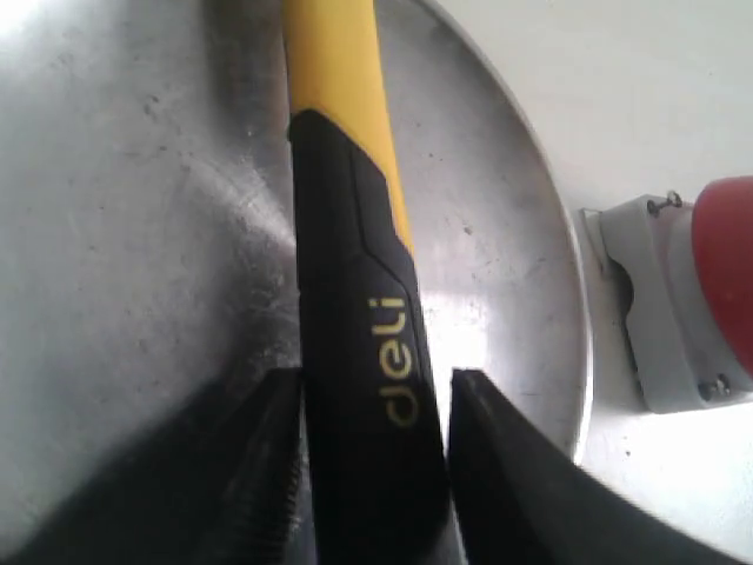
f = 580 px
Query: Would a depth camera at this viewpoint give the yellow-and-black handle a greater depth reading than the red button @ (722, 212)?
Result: No.
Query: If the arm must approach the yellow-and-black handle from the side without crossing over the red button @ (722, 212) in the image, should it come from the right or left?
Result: Left.
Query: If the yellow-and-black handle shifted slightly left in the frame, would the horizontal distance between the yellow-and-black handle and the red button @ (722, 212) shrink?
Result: No.
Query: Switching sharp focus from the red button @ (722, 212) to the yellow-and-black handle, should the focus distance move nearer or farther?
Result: Nearer.
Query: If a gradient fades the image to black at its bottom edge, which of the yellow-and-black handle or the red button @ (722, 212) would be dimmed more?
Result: The yellow-and-black handle.
